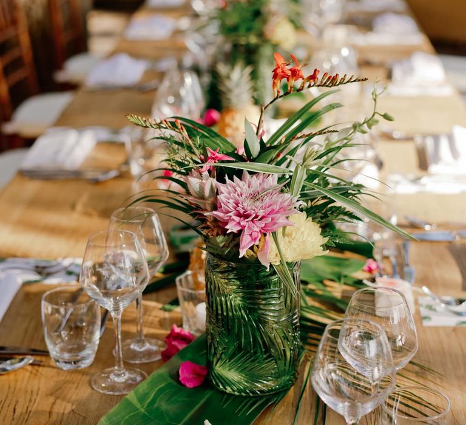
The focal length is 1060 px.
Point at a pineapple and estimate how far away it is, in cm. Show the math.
Pixel: (235, 101)
Endpoints: (235, 64), (236, 146)
Apparent size = sqrt((236 - 235)^2 + (146 - 64)^2) = 82 px
Real size ≈ 17.6 cm
Distance = focal length * real size / apparent size = 1060 * 17.6 / 82 = 227.5 cm
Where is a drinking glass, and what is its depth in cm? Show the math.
Pixel: (114, 294)
Endpoints: (112, 230), (118, 393)
Apparent size = sqrt((118 - 112)^2 + (393 - 230)^2) = 163 px
Real size ≈ 22.6 cm
Distance = focal length * real size / apparent size = 1060 * 22.6 / 163 = 147.0 cm
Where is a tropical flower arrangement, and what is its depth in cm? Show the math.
Pixel: (266, 180)
Endpoints: (140, 199), (390, 119)
Apparent size = sqrt((390 - 140)^2 + (199 - 119)^2) = 262 px
Real size ≈ 34.1 cm
Distance = focal length * real size / apparent size = 1060 * 34.1 / 262 = 138.0 cm
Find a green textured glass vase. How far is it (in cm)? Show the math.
Pixel: (250, 328)
Endpoints: (242, 263), (259, 394)
Apparent size = sqrt((259 - 242)^2 + (394 - 263)^2) = 132 px
Real size ≈ 17.8 cm
Distance = focal length * real size / apparent size = 1060 * 17.8 / 132 = 142.9 cm
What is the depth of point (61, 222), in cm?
203.9
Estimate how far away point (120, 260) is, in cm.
145.3
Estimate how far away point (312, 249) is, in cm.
137.7
